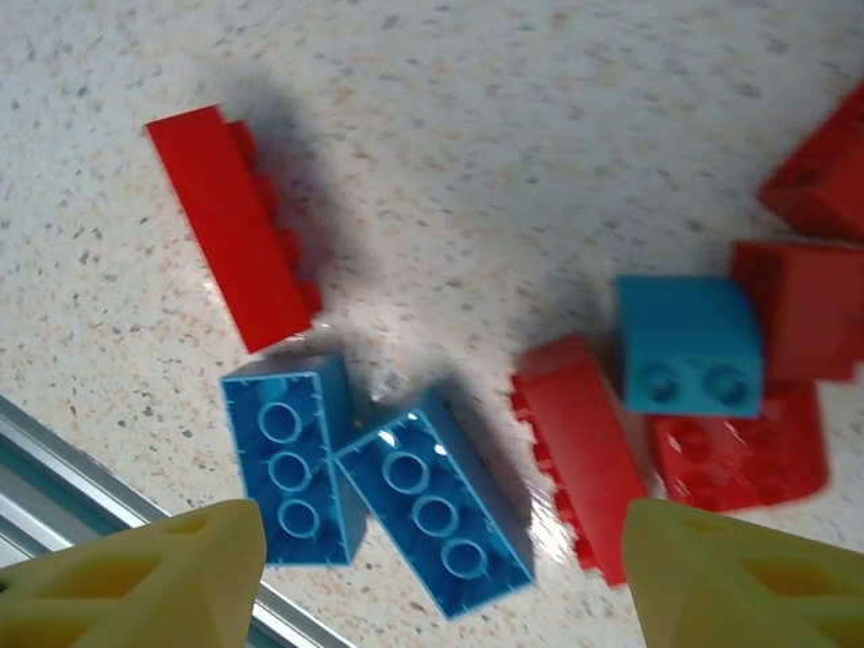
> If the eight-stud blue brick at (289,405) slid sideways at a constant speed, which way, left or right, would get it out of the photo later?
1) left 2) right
2)
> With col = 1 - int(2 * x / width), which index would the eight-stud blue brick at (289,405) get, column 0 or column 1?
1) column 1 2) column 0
1)
